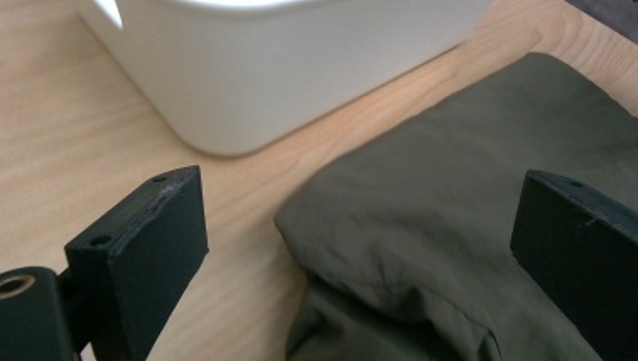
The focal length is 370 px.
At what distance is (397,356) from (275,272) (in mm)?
65

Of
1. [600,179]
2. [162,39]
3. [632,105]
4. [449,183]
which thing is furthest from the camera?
[632,105]

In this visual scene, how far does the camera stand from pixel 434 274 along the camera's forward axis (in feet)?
0.481

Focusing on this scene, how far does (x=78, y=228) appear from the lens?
6.59 inches

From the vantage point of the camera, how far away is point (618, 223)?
66 millimetres

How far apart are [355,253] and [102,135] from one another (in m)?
0.150

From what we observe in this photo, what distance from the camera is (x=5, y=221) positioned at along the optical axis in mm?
164

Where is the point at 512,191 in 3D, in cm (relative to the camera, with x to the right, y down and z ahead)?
(10.3, 0.6, 19.2)

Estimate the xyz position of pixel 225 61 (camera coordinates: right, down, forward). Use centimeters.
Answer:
(-3.6, -4.5, 13.9)

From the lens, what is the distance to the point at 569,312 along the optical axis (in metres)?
0.075

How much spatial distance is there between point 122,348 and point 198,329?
94mm

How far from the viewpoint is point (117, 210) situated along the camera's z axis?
2.88 inches

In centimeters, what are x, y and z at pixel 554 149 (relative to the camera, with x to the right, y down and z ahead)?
(14.4, -1.9, 22.0)

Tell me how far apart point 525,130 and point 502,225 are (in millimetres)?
92

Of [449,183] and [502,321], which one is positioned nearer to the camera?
[502,321]

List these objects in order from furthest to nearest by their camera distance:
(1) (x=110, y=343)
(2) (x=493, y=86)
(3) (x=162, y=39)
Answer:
1. (2) (x=493, y=86)
2. (3) (x=162, y=39)
3. (1) (x=110, y=343)

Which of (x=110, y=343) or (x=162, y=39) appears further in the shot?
(x=162, y=39)

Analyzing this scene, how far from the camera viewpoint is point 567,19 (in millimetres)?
365

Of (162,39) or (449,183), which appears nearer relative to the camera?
(162,39)

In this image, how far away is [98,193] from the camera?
178mm

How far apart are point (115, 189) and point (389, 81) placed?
0.185 metres

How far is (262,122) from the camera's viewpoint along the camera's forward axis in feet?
0.598

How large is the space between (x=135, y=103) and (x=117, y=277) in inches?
6.98
